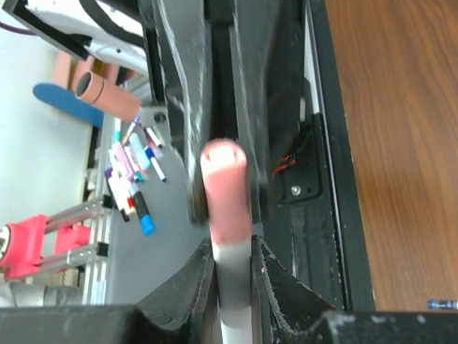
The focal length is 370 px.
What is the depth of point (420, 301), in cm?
39.9
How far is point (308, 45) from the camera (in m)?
0.603
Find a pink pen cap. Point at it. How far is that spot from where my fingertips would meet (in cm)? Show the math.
Where the fingertips would meet: at (234, 240), depth ~ 14.9 cm
Pink pen cap: at (223, 195), depth ~ 10.2 cm
Forward = object depth - fingertip depth = 10.2 - 14.9 = -4.7 cm
Right of the fingertips ~ -0.3 cm
Down from the fingertips ~ -1.8 cm
Straight-line distance = sqrt(forward**2 + right**2 + down**2) = sqrt((-4.7)**2 + (-0.3)**2 + (-1.8)**2) = 5.0 cm
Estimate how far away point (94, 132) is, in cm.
261.1
